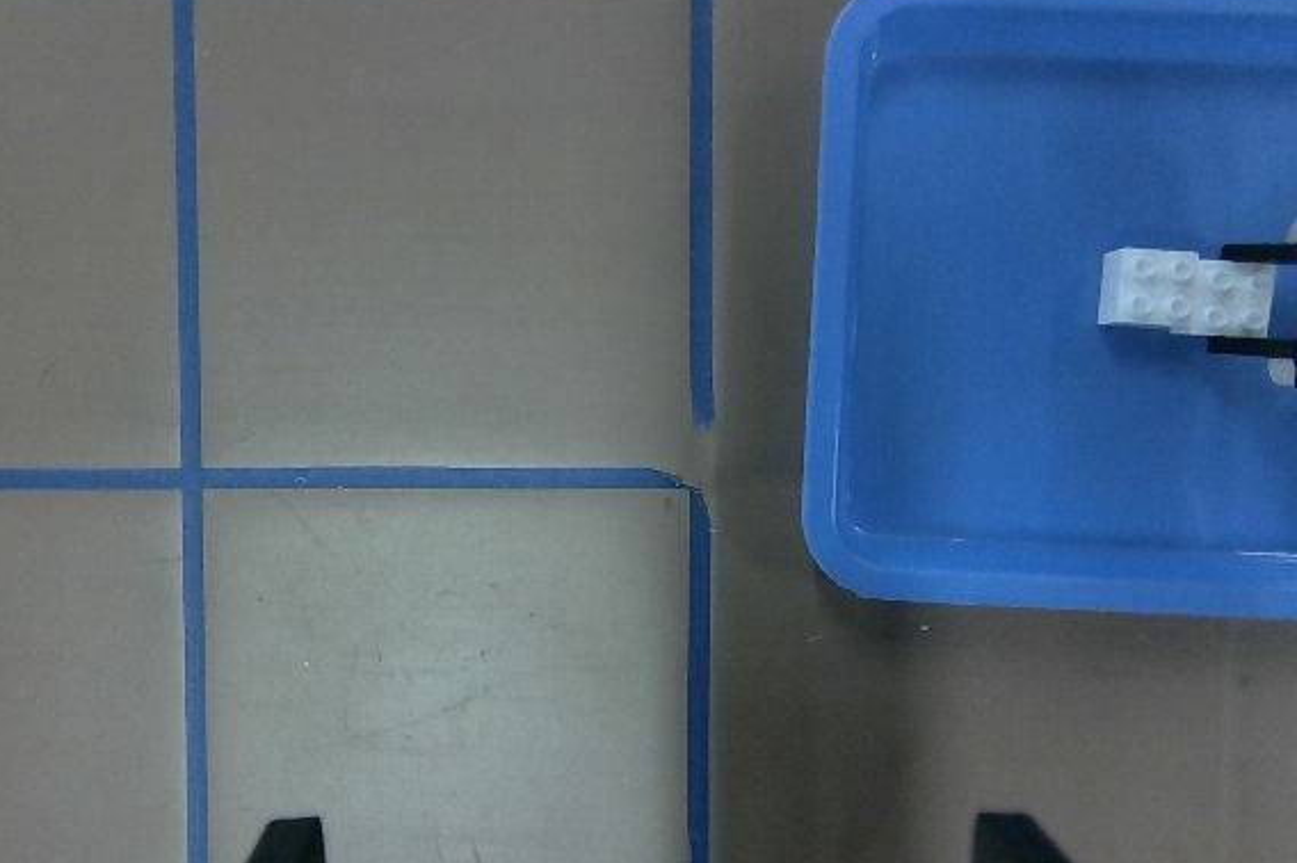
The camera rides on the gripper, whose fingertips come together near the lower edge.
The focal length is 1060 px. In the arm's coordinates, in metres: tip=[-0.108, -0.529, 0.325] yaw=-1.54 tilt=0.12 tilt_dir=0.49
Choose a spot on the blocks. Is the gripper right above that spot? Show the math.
Blocks: at (1186, 293)
Going straight down, the gripper lands at: (643, 564)
Error right in the image: about 0.233 m
Error up in the image: about 0.117 m
Image right, in the arm's axes = (cos(yaw), sin(yaw)) = (cos(-1.54), sin(-1.54)) = (0.031, -1.000)
Image up, in the arm's axes = (-sin(yaw), cos(yaw)) = (1.000, 0.031)
Move = error right * image right + error up * image up = 0.233 * (0.031, -1.000) + 0.117 * (1.000, 0.031) = (0.124, -0.229) m
New position = tip + move = (-0.108, -0.529) + (0.124, -0.229) = (0.016, -0.758) m
Length of the move = sqrt(0.124^2 + (-0.229)^2) = 0.260 m
Lined up (within 0.02 m)? 0.260 >= 0.02, so no
